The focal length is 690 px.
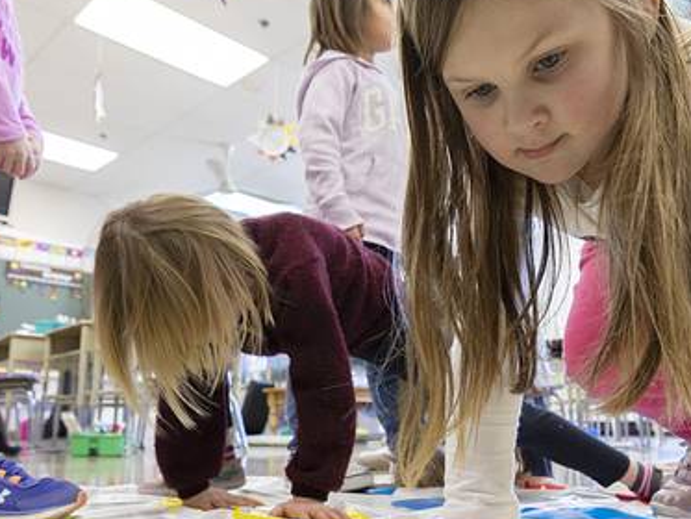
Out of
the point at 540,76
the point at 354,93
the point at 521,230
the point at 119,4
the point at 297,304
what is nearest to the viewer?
the point at 540,76

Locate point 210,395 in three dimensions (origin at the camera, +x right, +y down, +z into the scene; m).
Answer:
(-0.19, 0.20, 1.01)

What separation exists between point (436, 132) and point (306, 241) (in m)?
0.46

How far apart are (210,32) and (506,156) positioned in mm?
3219

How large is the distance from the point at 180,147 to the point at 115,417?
192 cm

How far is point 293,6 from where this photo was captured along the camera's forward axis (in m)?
3.22

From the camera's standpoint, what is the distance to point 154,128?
177 inches

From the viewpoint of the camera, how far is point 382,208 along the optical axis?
1364 mm

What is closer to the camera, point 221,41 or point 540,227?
point 540,227

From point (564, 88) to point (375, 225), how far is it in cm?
90

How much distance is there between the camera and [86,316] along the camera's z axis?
4.38 m

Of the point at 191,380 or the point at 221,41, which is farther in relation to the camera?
the point at 221,41

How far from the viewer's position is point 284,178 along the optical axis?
527 centimetres

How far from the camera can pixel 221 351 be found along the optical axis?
90cm

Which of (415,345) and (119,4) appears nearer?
(415,345)

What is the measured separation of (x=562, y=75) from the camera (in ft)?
1.48

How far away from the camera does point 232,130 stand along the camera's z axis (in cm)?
445

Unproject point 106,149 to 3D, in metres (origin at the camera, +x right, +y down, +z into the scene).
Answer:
(-1.57, -0.73, 4.87)

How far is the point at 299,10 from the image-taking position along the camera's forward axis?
3.25m

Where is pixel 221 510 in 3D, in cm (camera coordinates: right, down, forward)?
(-16, 33, 91)

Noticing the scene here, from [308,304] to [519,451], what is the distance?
1.89ft

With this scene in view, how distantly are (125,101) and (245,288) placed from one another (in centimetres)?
354

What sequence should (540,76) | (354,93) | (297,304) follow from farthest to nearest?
1. (354,93)
2. (297,304)
3. (540,76)
